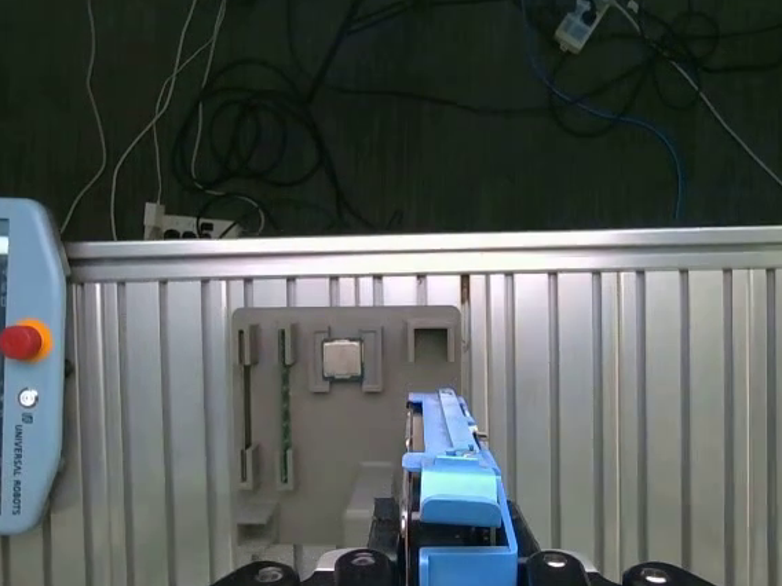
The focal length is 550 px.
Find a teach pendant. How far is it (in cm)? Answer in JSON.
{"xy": [8, 362], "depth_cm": 46.9}
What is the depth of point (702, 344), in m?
0.495
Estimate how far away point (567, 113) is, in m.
1.316
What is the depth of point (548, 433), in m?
0.500
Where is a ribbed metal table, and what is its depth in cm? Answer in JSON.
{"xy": [662, 388], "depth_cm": 49.7}
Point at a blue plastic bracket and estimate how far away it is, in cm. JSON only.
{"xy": [456, 506], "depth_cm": 11.9}
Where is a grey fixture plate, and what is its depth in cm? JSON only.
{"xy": [343, 431], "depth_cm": 49.4}
